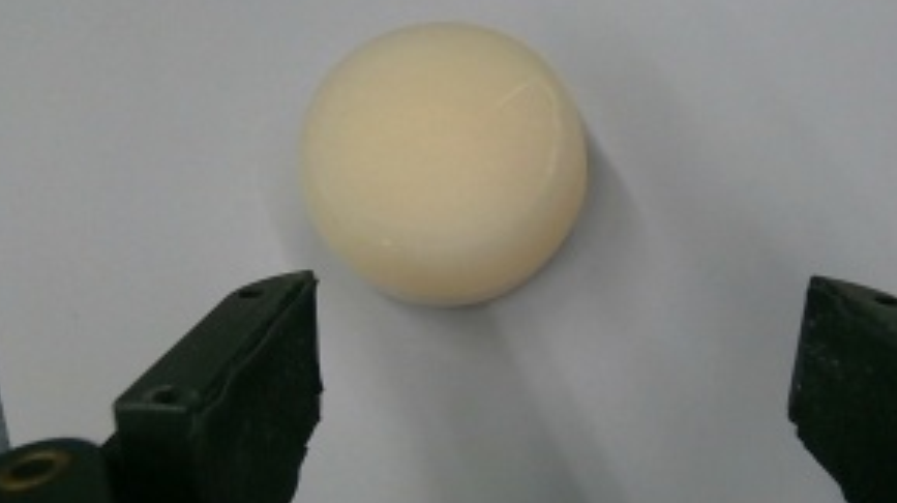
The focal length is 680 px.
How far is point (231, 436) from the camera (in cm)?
6.9
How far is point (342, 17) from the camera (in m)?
0.202
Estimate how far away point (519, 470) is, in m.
0.153
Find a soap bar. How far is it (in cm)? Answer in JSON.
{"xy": [442, 128], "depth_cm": 14.5}
